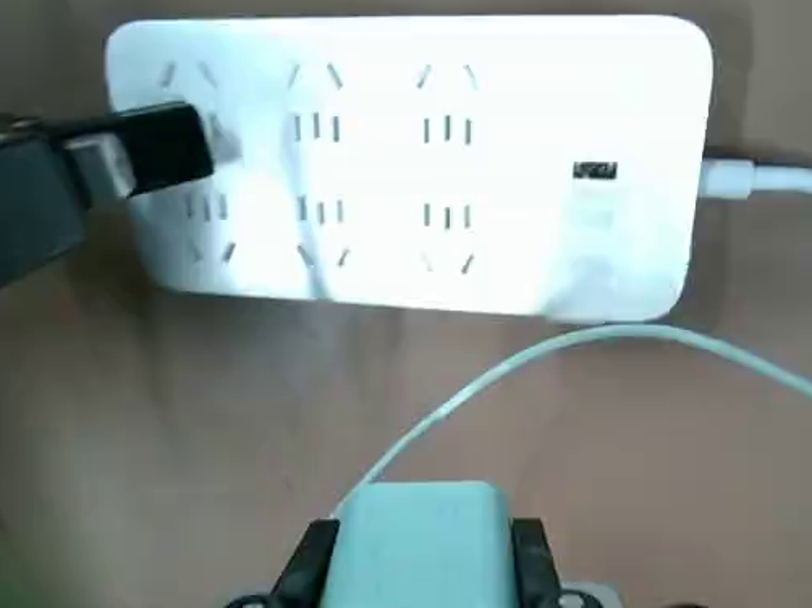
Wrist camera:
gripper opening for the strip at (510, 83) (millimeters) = 86
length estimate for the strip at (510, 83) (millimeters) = 161
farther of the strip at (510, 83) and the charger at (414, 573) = strip
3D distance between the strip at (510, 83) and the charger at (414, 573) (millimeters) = 131
